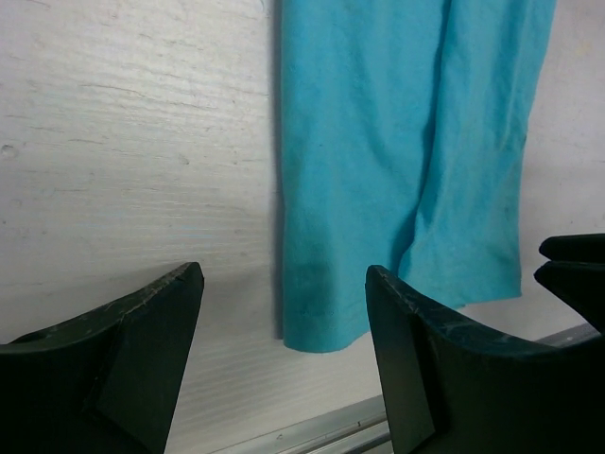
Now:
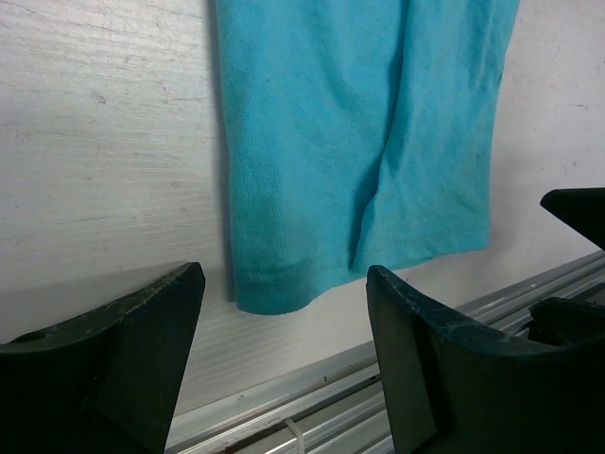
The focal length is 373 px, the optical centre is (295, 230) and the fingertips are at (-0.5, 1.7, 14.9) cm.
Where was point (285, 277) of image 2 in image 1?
[330, 318]
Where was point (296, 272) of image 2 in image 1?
[340, 314]
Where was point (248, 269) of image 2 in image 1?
[296, 309]
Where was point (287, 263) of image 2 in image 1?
[333, 305]
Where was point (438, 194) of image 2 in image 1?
[469, 245]
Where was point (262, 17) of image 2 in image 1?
[317, 94]
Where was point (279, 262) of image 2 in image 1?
[325, 304]
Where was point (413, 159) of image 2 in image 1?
[446, 212]
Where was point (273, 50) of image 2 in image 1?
[326, 120]
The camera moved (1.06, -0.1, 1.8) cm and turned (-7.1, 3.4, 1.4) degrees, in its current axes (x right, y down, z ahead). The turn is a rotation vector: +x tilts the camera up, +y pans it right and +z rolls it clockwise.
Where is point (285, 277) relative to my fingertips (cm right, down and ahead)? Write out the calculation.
Match in image 1: (330, 318)
Lens distortion: small
Without the rotation = (330, 318) rotated by (7.1, -3.4, -1.4) degrees = (309, 270)
Parallax in x = 309 - 285 = 24 px
Pixels from centre = 309 - 295 = 14 px
Depth = (focal length * move right - pixels from centre * move ahead) / parallax = (373 * 1.06 - 14 * 1.8) / 24 = (395.38 - 25.2) / 24 = 370.18 / 24 = 15.4 cm
Right of the camera = (x - centre x) * depth / focal length = (285 - 295) * 15.4 / 373 = -0.4 cm
Down from the camera = (y - centre y) * depth / focal length = (277 - 230) * 15.4 / 373 = 1.9 cm
From the fingertips = (right, down, depth) - fingertips = (-0.4, 1.9, 15.4) - (-0.5, 1.7, 14.9) = (0.1, 0.2, 0.5) cm
Between the fingers? yes
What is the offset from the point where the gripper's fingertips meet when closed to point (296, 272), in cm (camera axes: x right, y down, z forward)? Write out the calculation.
Match in image 1: (340, 314)
Lens distortion: small
Without the rotation = (340, 314) rotated by (7.1, -3.4, -1.4) degrees = (318, 265)
Parallax in x = 318 - 296 = 22 px
Pixels from centre = 318 - 295 = 23 px
Depth = (focal length * move right - pixels from centre * move ahead) / parallax = (373 * 1.06 - 23 * 1.8) / 22 = (395.38 - 41.4) / 22 = 353.98 / 22 = 16.1 cm
Right of the camera = (x - centre x) * depth / focal length = (296 - 295) * 16.1 / 373 = 0.0 cm
Down from the camera = (y - centre y) * depth / focal length = (272 - 230) * 16.1 / 373 = 1.8 cm
From the fingertips = (right, down, depth) - fingertips = (0.0, 1.8, 16.1) - (-0.5, 1.7, 14.9) = (0.5, 0.1, 1.2) cm
Between the fingers? maybe
